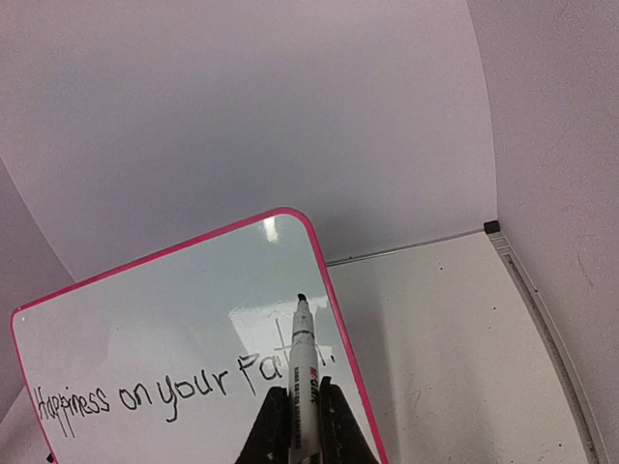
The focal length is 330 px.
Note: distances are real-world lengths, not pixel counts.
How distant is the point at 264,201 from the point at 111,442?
47.4 cm

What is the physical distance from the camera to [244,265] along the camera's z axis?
26.7 cm

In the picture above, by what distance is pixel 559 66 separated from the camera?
23.5cm

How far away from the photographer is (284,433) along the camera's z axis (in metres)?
0.067

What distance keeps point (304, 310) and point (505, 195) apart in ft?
1.727

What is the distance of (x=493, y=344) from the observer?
368 millimetres

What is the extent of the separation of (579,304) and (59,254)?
114.8 cm

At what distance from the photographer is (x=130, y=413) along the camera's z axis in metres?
0.277

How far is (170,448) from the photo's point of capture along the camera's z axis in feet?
0.885

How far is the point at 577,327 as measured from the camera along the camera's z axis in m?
0.298

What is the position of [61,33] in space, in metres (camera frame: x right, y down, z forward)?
(-0.475, -0.394, 0.450)

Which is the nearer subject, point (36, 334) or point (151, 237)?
point (36, 334)

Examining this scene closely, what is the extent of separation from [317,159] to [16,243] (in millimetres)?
847

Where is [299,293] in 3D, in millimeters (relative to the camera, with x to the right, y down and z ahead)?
(-4, 47, 263)

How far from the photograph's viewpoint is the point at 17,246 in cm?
69.2

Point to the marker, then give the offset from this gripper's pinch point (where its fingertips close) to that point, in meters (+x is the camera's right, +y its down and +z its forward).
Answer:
(303, 372), offset (-0.002, -0.008, 0.004)

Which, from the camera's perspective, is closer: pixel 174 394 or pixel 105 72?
pixel 174 394

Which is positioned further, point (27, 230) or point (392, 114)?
point (27, 230)
